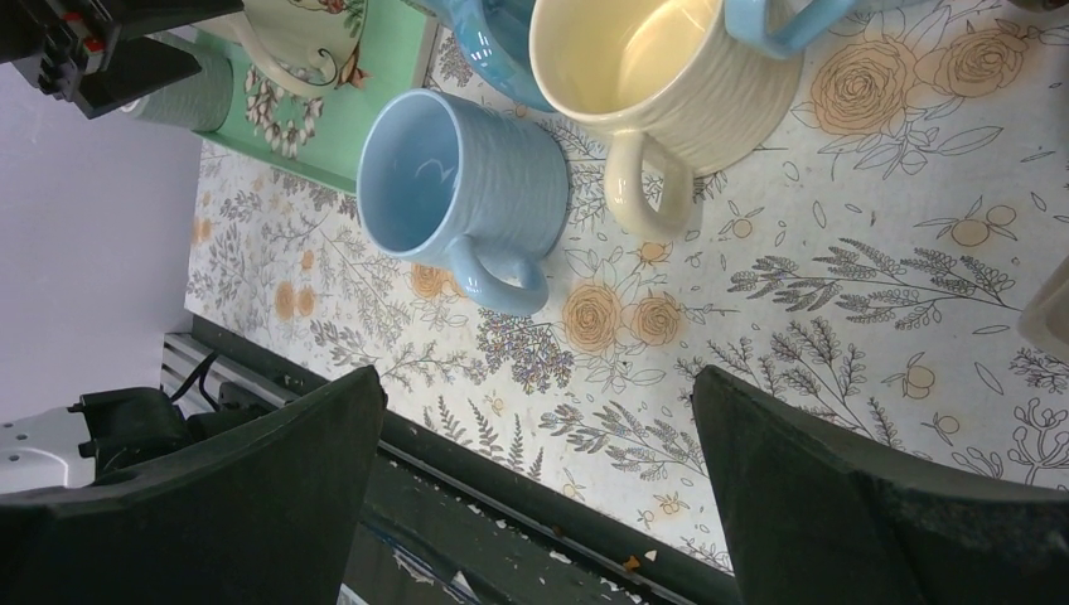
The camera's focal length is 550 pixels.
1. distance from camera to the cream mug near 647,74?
Approx. 29.5 cm
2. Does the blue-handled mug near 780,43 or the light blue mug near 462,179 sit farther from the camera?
The light blue mug
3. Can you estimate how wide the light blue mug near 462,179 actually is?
Approx. 8.8 cm
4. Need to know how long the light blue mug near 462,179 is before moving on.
Approx. 12.5 cm
